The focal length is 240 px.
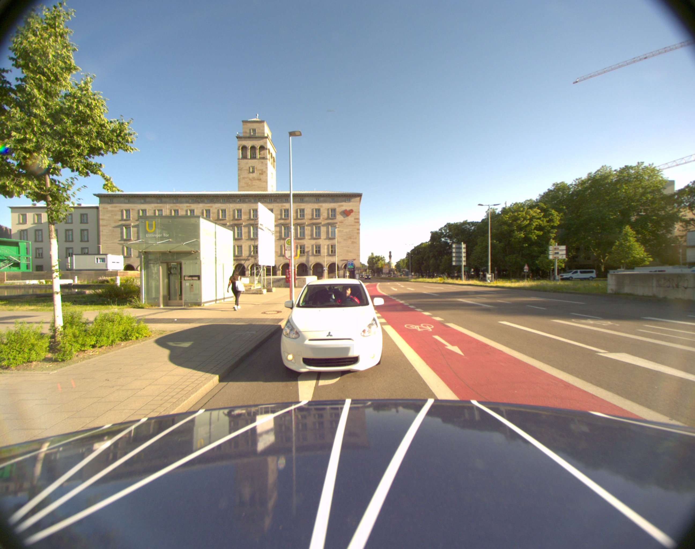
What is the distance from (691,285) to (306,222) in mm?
52992

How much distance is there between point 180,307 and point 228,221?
4989 centimetres

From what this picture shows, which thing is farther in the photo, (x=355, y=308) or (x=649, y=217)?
(x=649, y=217)

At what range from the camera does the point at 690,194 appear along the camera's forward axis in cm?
4834

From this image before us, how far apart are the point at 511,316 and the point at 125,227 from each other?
73.9 metres

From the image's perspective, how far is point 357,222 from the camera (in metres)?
56.0

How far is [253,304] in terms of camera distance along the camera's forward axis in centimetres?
1312

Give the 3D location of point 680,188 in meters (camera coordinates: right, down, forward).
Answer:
(71.63, -19.11, 52.66)

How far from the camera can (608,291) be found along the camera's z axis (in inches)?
493

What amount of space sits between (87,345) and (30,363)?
757 mm

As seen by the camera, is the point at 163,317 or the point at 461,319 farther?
the point at 163,317

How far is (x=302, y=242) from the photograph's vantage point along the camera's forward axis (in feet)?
183

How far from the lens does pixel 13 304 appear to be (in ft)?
39.5

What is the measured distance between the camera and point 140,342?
18.7ft

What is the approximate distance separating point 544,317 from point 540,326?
1674mm

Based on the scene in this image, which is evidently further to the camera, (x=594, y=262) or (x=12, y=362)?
(x=594, y=262)

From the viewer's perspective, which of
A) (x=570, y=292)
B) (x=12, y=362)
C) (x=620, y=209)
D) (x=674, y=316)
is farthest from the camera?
(x=620, y=209)

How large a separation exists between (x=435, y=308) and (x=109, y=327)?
35.6ft

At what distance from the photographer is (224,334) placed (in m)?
6.60

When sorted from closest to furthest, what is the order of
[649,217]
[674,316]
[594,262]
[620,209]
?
[674,316] → [649,217] → [620,209] → [594,262]

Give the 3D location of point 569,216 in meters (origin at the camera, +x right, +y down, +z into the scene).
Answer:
(51.56, -14.20, 57.11)

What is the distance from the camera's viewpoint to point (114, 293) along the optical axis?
44.8 feet

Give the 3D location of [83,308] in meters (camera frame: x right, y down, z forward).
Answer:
(-12.47, 1.45, 11.48)
